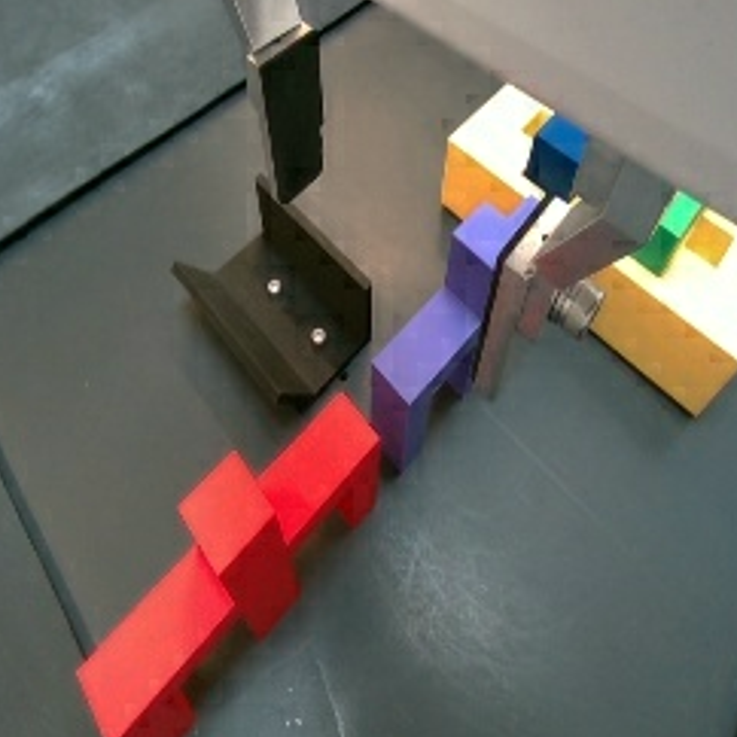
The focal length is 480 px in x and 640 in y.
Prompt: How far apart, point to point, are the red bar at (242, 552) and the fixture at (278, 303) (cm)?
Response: 19.5 centimetres.

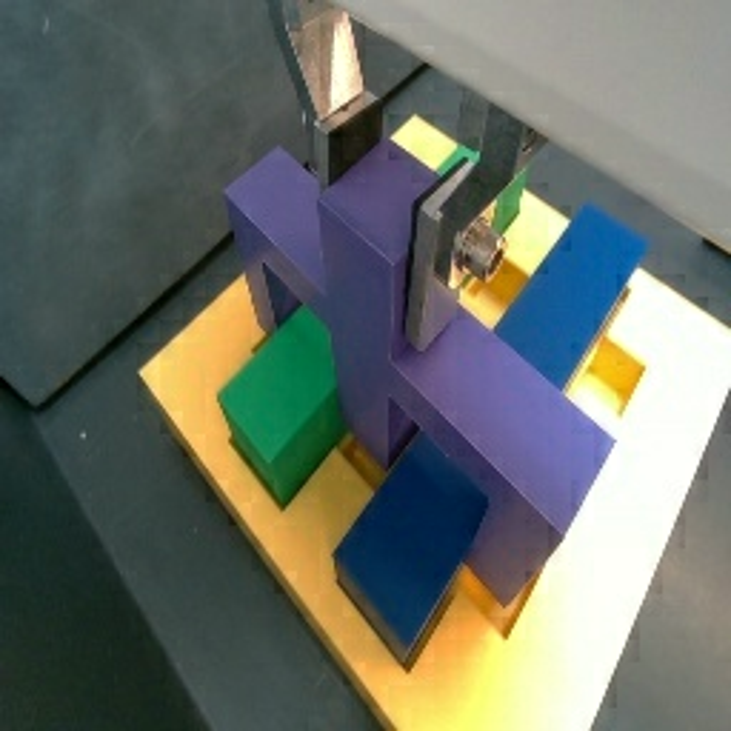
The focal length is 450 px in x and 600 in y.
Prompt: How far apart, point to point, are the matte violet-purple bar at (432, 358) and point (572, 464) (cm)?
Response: 4.8 centimetres.

